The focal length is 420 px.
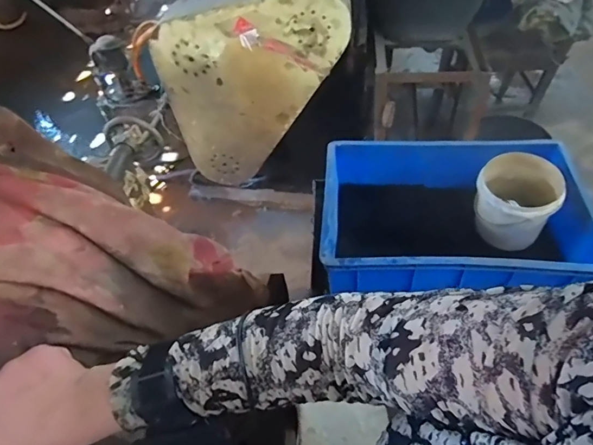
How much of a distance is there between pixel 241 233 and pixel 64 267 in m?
1.354

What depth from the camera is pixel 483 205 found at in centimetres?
83.4

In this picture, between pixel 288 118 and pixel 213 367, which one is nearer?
pixel 213 367

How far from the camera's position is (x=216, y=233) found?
1.848 meters

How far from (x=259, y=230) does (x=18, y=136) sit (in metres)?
1.347

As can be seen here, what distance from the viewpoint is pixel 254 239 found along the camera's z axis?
1.754m

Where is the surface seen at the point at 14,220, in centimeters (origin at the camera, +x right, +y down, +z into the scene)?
(-31.4, -0.2, 49.9)

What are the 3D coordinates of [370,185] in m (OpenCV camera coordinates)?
(0.187, -0.094, 1.047)

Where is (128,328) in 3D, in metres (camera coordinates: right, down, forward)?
(-0.218, 0.138, 0.570)

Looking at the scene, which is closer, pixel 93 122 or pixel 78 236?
pixel 78 236

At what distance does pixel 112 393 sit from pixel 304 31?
1101 millimetres

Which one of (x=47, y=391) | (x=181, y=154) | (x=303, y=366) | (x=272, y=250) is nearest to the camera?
(x=303, y=366)

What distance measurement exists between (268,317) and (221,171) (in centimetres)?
140.8

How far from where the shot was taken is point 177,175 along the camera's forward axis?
1.971 m

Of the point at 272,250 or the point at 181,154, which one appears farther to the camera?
the point at 181,154

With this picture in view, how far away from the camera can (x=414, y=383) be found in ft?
0.839

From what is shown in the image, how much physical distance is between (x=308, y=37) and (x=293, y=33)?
43 mm

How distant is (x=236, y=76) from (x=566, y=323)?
4.267ft

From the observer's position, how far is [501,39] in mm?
1806

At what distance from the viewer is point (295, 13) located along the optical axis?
1156 millimetres

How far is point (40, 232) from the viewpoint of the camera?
511mm

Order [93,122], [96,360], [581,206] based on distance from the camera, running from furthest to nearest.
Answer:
[93,122]
[581,206]
[96,360]

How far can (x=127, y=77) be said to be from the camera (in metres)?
1.964
